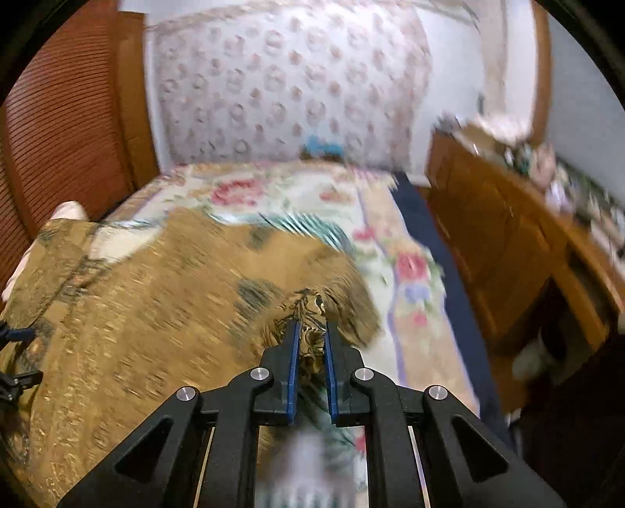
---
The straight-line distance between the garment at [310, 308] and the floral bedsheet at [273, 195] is 932 mm.
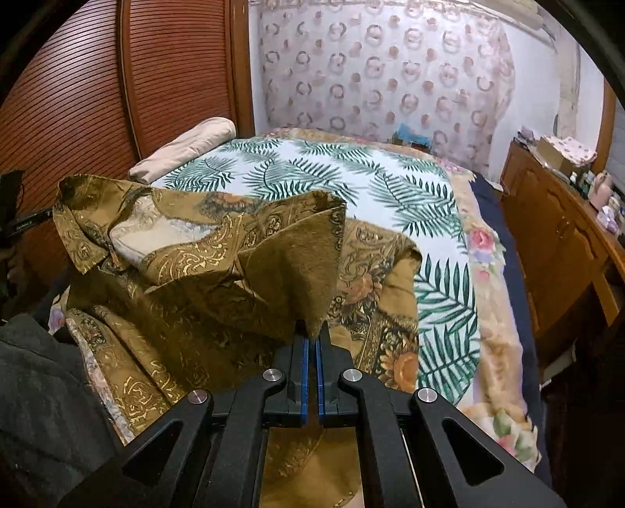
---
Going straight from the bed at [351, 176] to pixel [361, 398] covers 370 mm.
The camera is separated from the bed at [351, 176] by 381 mm.
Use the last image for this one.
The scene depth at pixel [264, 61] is 1678 mm.
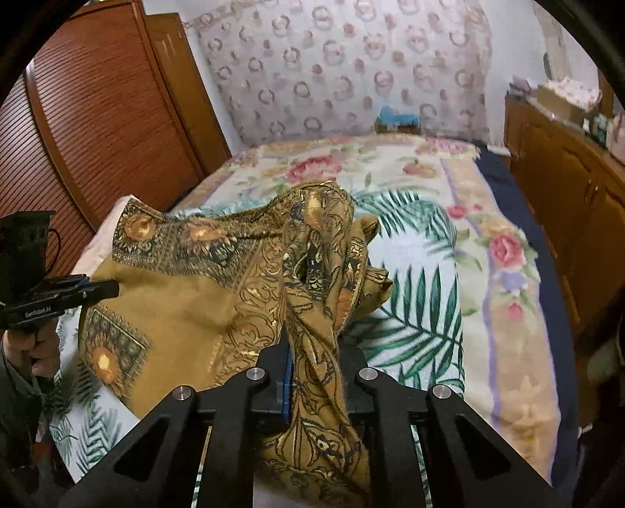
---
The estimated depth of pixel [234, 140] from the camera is 2035 mm.
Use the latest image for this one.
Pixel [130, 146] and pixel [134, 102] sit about 239 mm from each other.
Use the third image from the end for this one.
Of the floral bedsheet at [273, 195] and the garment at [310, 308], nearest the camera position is the garment.
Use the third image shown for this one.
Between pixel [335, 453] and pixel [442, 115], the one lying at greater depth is pixel [442, 115].
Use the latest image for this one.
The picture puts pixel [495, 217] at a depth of 584 mm.
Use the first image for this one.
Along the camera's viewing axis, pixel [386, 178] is 1243 mm out.
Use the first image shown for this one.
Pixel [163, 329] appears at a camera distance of 266 mm.
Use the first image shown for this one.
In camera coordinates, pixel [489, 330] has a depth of 939 mm.
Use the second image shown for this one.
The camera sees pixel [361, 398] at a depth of 70 mm.
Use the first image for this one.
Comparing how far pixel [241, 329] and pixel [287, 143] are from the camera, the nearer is pixel [241, 329].
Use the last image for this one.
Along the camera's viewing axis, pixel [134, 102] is 735 mm out.
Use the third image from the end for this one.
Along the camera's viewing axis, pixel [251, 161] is 1861 mm out.
